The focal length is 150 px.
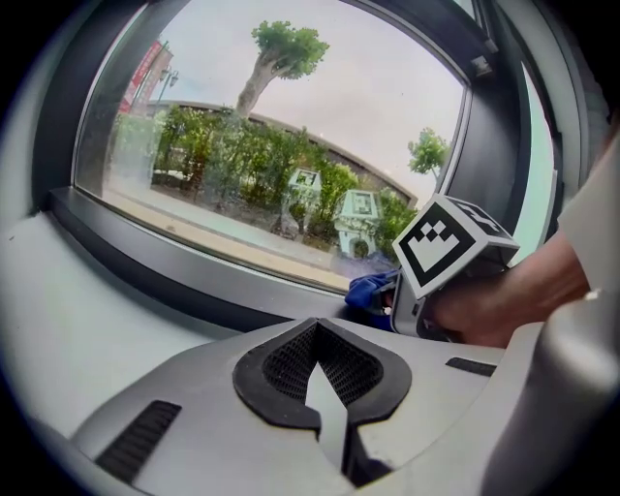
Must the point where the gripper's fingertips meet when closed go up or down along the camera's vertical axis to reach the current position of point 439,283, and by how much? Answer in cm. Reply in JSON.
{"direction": "up", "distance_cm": 2.6}

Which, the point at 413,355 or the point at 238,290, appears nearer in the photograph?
the point at 413,355

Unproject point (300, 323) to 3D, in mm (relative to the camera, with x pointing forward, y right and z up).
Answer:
(97, -9, -56)

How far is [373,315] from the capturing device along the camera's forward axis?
0.197 metres

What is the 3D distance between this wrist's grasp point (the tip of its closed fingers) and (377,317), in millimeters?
130

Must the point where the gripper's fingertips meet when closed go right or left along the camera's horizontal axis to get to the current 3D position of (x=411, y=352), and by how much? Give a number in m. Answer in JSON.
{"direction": "right", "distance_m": 0.039}

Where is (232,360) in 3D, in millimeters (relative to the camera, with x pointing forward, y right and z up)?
(50, -36, -51)

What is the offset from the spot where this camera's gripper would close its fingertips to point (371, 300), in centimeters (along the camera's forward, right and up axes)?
(8.8, 7.7, -2.7)

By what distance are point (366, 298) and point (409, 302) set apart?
97mm

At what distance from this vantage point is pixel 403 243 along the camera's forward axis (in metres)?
0.130

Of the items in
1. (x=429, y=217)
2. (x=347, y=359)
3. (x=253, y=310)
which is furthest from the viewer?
(x=253, y=310)

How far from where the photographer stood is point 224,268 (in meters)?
0.198

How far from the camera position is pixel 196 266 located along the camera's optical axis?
6.78 inches

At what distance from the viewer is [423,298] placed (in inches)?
3.78

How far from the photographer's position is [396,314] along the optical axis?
124mm

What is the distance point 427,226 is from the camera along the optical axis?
0.350 ft

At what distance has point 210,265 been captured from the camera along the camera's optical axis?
18.9 centimetres

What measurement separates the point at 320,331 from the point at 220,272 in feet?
0.551

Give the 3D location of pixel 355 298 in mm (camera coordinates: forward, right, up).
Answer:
(221, 66, -85)

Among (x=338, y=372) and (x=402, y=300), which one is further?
(x=402, y=300)

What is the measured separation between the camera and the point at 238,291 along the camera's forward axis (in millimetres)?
178

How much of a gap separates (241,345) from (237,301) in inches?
4.56

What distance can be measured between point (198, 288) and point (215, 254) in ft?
0.255

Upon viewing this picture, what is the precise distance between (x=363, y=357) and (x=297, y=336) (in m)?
0.040

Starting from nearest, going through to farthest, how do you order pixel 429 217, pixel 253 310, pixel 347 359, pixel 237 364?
pixel 237 364, pixel 347 359, pixel 429 217, pixel 253 310

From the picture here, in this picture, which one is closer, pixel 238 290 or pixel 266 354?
pixel 266 354

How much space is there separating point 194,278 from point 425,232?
0.262 meters
